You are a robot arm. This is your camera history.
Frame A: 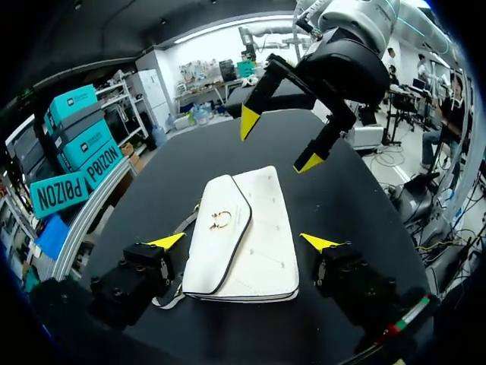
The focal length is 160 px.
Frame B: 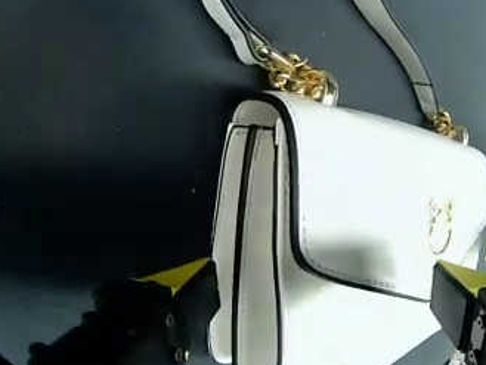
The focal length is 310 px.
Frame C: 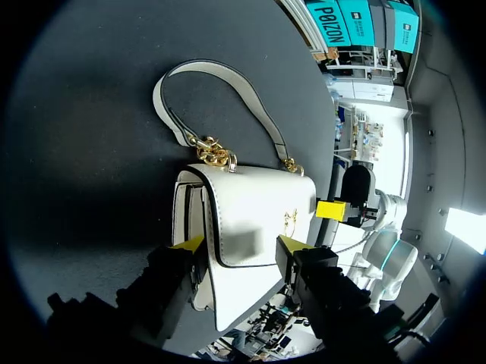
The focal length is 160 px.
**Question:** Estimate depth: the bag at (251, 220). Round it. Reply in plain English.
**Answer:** The bag at (251, 220) sits about 11 centimeters away.

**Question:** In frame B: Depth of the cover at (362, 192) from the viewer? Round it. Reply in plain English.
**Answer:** About 11 centimeters.

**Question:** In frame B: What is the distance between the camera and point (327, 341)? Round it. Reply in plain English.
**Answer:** 11 centimeters from the camera.

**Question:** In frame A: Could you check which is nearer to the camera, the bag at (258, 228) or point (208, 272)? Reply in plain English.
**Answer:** Point (208, 272), it seems.

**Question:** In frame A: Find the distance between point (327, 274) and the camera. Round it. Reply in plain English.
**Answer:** The depth is 6 centimeters.

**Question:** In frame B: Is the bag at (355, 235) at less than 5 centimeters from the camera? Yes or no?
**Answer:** no

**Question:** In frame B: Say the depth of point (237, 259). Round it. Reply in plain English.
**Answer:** 12 centimeters, roughly.

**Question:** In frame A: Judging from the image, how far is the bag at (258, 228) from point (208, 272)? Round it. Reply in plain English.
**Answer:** 8 centimeters or so.

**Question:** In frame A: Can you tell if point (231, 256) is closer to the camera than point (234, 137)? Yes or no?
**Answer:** yes

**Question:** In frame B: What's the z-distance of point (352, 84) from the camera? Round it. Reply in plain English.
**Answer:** 17 centimeters from the camera.

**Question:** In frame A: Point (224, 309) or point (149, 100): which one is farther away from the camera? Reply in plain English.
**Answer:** It would be point (149, 100).

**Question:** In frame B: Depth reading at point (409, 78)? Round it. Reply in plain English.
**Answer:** About 19 centimeters.

